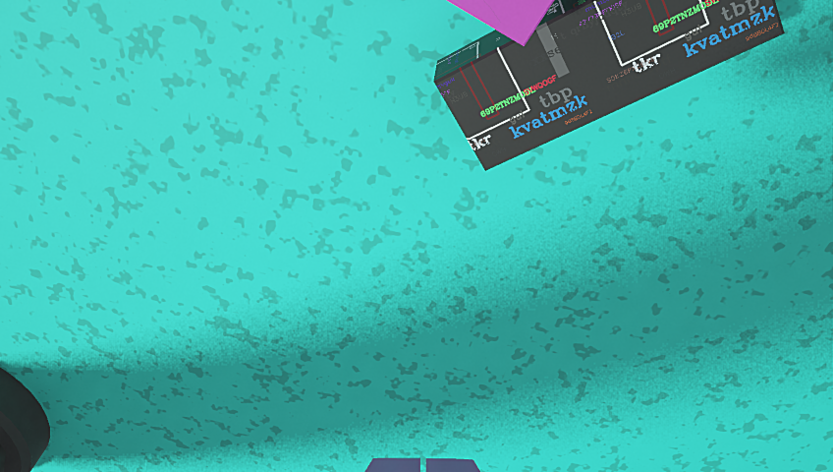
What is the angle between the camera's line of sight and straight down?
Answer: 34 degrees
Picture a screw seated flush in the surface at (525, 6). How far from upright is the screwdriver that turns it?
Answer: 0 degrees
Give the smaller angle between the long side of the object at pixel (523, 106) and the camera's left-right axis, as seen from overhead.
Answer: 30 degrees
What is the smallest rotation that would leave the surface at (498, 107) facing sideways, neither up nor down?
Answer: 90 degrees
